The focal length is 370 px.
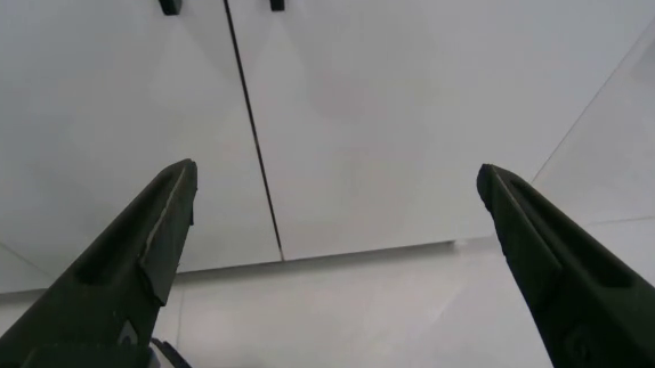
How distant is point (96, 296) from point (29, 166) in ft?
1.40

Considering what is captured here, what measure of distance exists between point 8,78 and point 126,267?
338mm

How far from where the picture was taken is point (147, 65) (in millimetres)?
303

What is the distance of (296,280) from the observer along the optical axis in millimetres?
653

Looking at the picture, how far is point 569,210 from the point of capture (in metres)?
0.69

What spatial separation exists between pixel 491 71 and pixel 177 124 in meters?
0.30

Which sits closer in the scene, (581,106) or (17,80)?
(17,80)

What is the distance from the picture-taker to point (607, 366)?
7.1 centimetres

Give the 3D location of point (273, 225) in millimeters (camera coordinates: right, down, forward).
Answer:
(-75, 56, 509)

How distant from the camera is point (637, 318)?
69 mm

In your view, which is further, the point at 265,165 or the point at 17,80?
the point at 265,165

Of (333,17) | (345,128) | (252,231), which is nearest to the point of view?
(333,17)

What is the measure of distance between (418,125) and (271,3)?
0.654 ft

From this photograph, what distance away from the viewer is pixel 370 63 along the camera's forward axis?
1.073 feet

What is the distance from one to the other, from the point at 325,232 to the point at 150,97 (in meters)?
0.30

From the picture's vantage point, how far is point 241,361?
0.58 m

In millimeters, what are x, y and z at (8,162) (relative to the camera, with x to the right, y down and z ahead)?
(-340, -23, 379)

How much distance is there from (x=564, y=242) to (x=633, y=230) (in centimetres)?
77.4

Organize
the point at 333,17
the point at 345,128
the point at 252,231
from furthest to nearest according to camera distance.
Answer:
the point at 252,231
the point at 345,128
the point at 333,17

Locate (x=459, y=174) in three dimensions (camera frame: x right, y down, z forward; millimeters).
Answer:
(161, -11, 465)

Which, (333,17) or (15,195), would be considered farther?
(15,195)

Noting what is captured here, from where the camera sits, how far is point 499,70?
0.35 meters

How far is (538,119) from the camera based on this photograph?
40.5 cm
